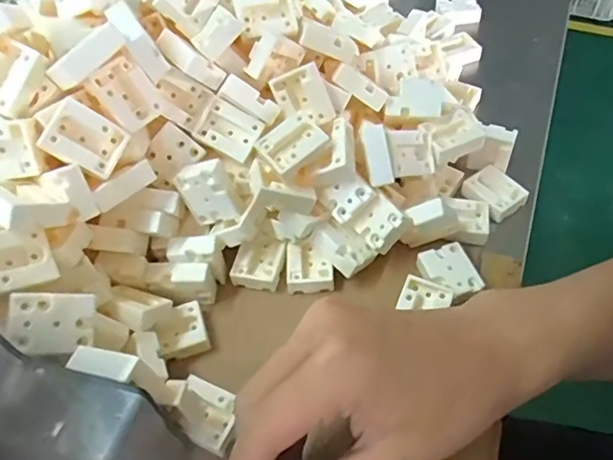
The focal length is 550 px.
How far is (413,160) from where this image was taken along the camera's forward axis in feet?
1.118

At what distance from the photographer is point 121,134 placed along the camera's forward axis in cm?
29.2

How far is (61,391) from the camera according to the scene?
22.5 cm

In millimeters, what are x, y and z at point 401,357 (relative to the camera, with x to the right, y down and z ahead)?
(35, 47, 202)

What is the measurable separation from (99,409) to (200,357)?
98 mm

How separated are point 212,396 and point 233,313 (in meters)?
0.058

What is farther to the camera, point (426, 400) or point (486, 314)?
point (486, 314)

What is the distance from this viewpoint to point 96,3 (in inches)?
11.95

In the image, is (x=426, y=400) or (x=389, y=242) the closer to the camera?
(x=426, y=400)

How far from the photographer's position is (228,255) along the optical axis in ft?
1.100

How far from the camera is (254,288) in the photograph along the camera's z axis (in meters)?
0.339

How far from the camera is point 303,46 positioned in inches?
13.37

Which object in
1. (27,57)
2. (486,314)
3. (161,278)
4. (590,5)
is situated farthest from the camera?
(590,5)

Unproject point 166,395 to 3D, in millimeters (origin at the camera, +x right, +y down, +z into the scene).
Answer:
(-64, 75, 254)

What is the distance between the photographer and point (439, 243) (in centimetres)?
34.2

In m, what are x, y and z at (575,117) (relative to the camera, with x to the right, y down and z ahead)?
(0.845, -0.354, 1.681)

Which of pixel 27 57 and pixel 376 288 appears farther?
pixel 376 288

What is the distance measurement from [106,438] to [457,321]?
0.147 m

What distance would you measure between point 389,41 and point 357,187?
14.2 cm

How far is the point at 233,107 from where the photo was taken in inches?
12.89

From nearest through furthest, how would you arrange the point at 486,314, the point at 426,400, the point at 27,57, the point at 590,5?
1. the point at 426,400
2. the point at 486,314
3. the point at 27,57
4. the point at 590,5

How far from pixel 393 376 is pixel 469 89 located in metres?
0.298

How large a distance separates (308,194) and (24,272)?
0.483 ft
